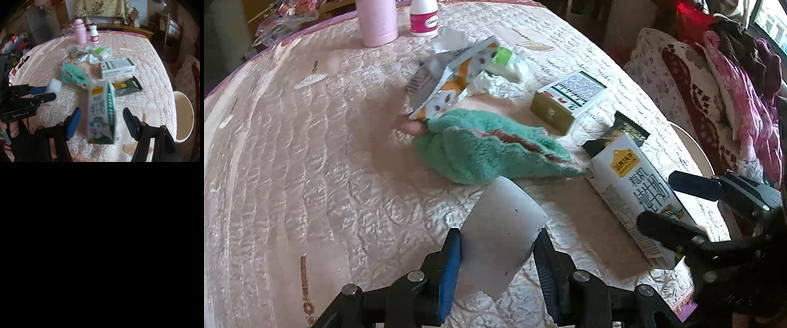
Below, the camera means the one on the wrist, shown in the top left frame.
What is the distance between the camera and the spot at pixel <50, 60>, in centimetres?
It's roughly 33.7 centimetres from the lens.

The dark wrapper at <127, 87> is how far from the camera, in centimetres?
The camera is 16.6 centimetres from the dark wrapper at <127, 87>.

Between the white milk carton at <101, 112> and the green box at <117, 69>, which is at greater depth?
That would be the green box.

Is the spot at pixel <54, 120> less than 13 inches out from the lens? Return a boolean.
true

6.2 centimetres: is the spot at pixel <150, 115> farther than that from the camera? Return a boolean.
true

